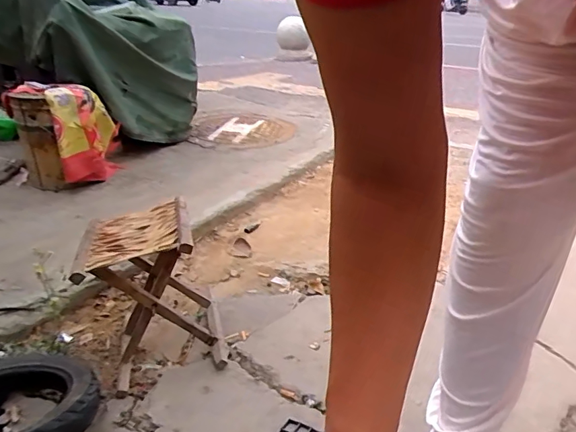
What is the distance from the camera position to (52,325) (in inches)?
43.58

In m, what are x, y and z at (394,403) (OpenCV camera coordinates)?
(0.081, 0.143, 0.343)

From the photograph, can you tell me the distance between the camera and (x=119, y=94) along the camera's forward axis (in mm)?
2251

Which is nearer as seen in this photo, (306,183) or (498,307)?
(498,307)

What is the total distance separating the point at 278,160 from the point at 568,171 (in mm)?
1832

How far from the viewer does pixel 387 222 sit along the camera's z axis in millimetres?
328

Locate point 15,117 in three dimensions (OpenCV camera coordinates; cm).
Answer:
(-88.4, -32.1, 152.6)

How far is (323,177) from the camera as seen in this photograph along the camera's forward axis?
1.970 m

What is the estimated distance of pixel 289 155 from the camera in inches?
88.29

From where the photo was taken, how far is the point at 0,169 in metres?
1.626

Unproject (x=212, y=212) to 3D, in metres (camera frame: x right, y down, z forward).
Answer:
(-0.272, -0.013, 1.658)

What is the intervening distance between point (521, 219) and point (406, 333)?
23.2 centimetres

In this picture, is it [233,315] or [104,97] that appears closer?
[233,315]

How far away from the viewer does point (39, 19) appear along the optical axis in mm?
1788

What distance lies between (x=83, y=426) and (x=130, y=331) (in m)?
0.314

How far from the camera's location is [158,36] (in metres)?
2.126

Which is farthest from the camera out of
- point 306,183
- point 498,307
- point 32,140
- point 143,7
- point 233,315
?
point 143,7

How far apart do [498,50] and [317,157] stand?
1.644 m

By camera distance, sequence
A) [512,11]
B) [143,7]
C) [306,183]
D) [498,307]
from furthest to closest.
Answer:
[143,7] → [306,183] → [498,307] → [512,11]

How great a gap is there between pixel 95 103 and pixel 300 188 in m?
0.873

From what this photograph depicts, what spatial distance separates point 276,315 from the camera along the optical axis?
3.810 ft

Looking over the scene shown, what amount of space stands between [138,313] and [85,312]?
0.569 ft

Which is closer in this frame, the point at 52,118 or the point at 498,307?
the point at 498,307
